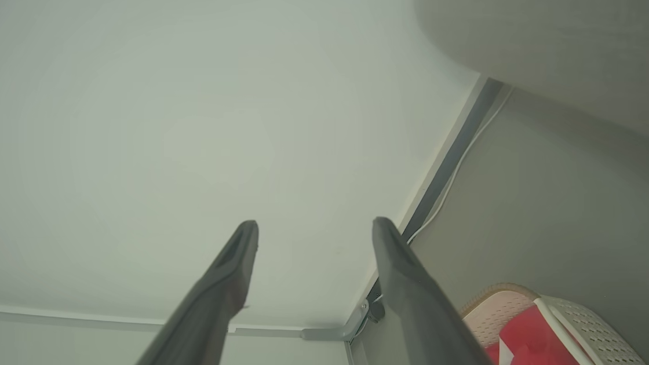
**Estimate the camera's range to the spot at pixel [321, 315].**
37.1 inches.

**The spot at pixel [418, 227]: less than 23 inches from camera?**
No.

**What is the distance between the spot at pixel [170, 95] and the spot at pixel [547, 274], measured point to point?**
29.9 inches.

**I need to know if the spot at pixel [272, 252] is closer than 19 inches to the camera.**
No.

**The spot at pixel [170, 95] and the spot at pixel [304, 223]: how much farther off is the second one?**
8.0 inches.

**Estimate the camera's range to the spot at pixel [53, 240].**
25.0 inches.

